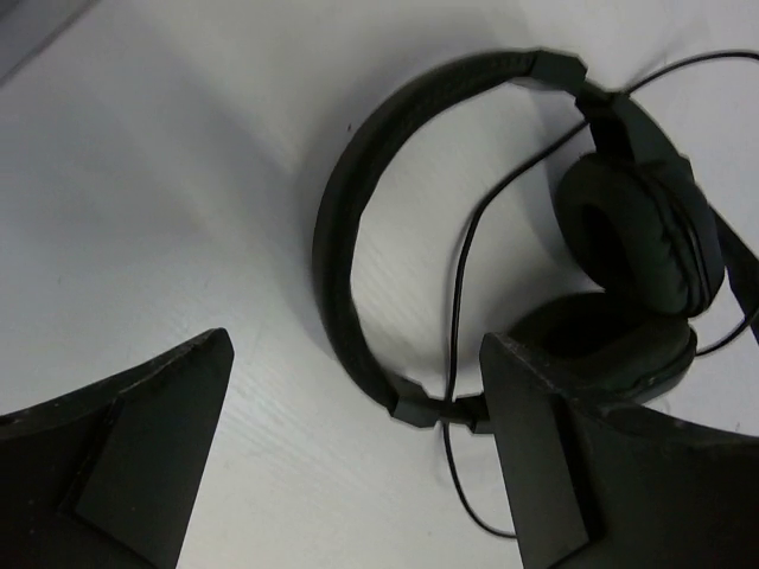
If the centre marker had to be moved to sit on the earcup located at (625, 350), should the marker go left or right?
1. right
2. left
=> 1
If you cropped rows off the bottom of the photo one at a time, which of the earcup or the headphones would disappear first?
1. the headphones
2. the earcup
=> 2
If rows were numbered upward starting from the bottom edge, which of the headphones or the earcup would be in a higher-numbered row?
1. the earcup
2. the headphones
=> 2
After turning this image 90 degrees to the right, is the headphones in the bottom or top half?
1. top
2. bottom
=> 2
